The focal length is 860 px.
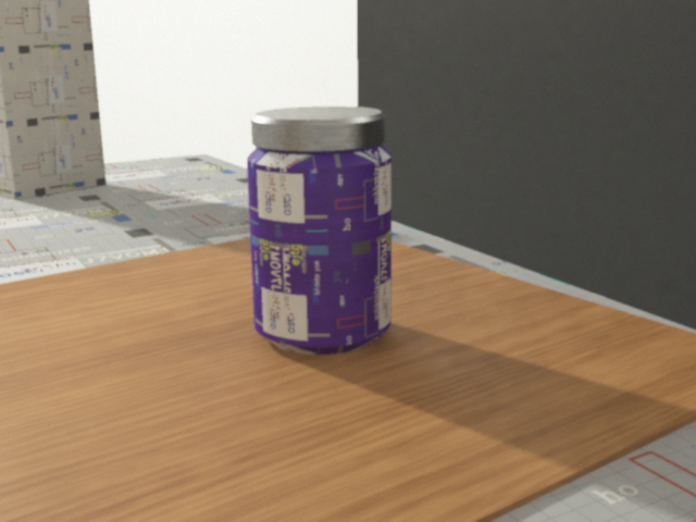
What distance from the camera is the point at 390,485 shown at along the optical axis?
0.933 ft

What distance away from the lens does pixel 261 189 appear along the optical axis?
0.379m

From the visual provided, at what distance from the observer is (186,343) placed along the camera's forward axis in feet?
1.348

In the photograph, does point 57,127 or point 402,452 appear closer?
point 402,452

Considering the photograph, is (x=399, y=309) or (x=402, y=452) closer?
(x=402, y=452)

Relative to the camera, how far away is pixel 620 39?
0.715 meters

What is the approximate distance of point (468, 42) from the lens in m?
0.889

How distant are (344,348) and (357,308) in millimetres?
20

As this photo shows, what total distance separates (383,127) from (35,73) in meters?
0.478

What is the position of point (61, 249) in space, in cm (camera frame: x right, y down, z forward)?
(-20.0, -0.8, 59.2)

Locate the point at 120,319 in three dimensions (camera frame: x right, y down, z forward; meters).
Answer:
(-0.119, 0.030, 0.445)

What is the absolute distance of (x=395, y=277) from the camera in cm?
50.9

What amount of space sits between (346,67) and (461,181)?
207.0 cm

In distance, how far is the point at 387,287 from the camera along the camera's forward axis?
0.402 m

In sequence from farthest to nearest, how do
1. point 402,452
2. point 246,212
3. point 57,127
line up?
point 57,127
point 246,212
point 402,452

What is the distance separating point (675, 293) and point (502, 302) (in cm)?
30.3

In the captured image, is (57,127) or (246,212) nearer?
(246,212)

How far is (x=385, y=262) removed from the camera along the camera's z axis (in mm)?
396

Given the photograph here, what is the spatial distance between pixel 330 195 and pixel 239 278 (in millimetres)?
158

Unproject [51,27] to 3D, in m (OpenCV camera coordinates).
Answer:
(-0.262, -0.206, 0.752)

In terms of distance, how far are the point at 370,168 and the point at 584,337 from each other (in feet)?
0.442

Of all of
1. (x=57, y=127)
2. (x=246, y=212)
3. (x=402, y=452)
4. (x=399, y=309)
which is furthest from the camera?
(x=57, y=127)

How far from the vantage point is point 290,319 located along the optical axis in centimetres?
38.7
